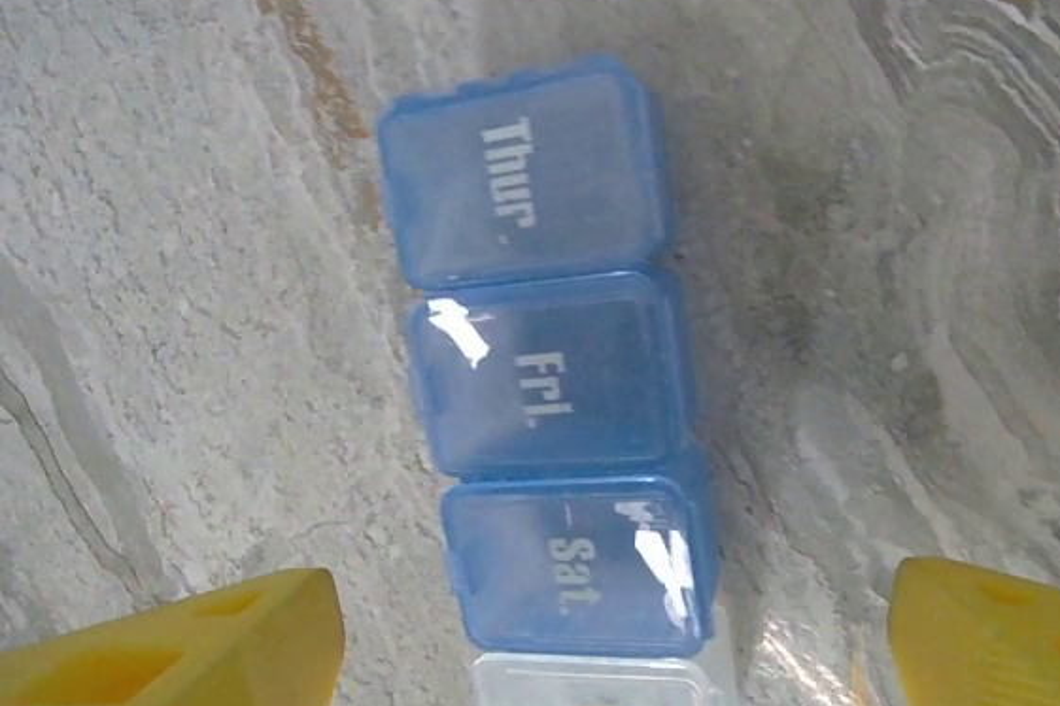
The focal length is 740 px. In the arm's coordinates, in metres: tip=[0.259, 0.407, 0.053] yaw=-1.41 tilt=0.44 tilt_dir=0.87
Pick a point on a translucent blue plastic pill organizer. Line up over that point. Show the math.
Translucent blue plastic pill organizer: at (573, 565)
Going straight down, the gripper lands at: (642, 553)
Gap right in the picture ≈ -0.011 m
Gap up in the picture ≈ -0.003 m
Picture right, in the arm's axes = (cos(yaw), sin(yaw)) = (cos(-1.41), sin(-1.41)) = (0.160, -0.987)
Picture up, in the arm's axes = (-sin(yaw), cos(yaw)) = (0.987, 0.160)
Move = gap right · picture right + gap up · picture up = -0.011 · (0.160, -0.987) + (-0.003) · (0.987, 0.160) = (-0.005, 0.010) m
Target = tip + move = (0.259, 0.407) + (-0.005, 0.010) = (0.254, 0.417) m
Distance to move = √((-0.005)² + 0.010²) = 0.011 m
Lined up before moving (within 0.02 m)? 0.011 < 0.02, so yes
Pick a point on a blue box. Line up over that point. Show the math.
Blue box: at (526, 176)
Going straight down, the gripper lands at: (642, 553)
Gap right in the picture ≈ -0.015 m
Gap up in the picture ≈ 0.054 m
Picture right, in the arm's axes = (cos(yaw), sin(yaw)) = (cos(-1.41), sin(-1.41)) = (0.160, -0.987)
Picture up, in the arm's axes = (-sin(yaw), cos(yaw)) = (0.987, 0.160)
Move = gap right · picture right + gap up · picture up = -0.015 · (0.160, -0.987) + 0.054 · (0.987, 0.160) = (0.051, 0.023) m
Target = tip + move = (0.259, 0.407) + (0.051, 0.023) = (0.310, 0.430) m
Distance to move = √(0.051² + 0.023²) = 0.056 m
Lined up before moving (within 0.02 m)? 0.056 ≥ 0.02, so no
